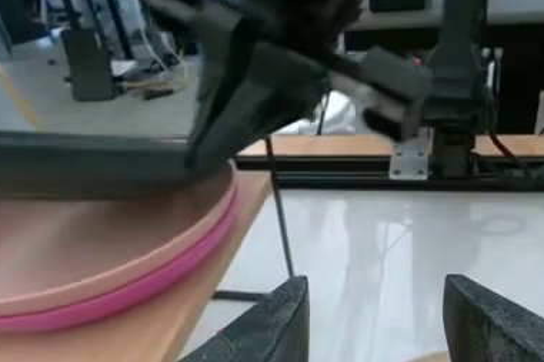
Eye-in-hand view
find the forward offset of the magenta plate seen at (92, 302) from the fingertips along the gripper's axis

105mm

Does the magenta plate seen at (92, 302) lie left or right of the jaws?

Left

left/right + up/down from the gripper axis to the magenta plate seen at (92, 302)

Left by 132mm / down by 60mm

